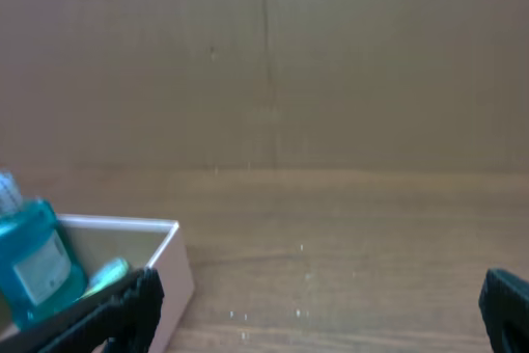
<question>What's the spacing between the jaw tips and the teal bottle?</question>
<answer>Around 37.8 cm</answer>
